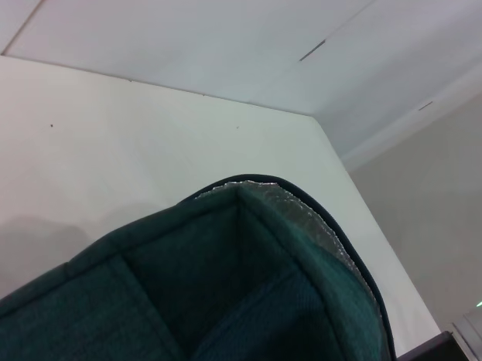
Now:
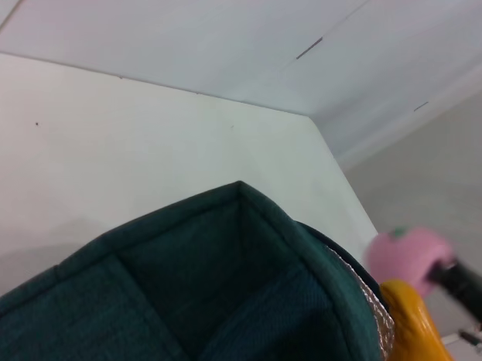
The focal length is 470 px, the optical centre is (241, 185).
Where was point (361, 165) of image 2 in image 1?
[365, 165]
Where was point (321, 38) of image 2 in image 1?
[325, 40]
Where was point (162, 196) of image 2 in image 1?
[170, 194]
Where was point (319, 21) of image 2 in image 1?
[322, 24]
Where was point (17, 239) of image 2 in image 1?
[35, 234]
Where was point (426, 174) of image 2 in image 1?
[430, 173]
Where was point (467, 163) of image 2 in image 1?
[471, 163]
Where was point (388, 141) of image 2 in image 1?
[392, 141]
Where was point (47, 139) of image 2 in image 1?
[62, 139]
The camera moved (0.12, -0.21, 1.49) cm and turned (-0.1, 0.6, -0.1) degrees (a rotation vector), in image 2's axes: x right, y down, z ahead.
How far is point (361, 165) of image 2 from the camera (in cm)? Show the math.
Match in image 1: (365, 165)
Lens distortion: small
With the camera's turn undone = (365, 165) rotated by (0.1, -0.6, 0.1) degrees = (360, 164)
Parallax in x = 360 - 361 = -1 px, too small to triangulate
Depth ≈ 147.4 cm
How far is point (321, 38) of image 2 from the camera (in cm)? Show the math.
Match in image 1: (325, 40)
Lens distortion: small
With the camera's turn undone = (325, 40) rotated by (0.1, -0.6, 0.1) degrees = (320, 40)
Parallax in y = 40 - 38 = 2 px, too small to triangulate
Depth ≈ 60.0 cm
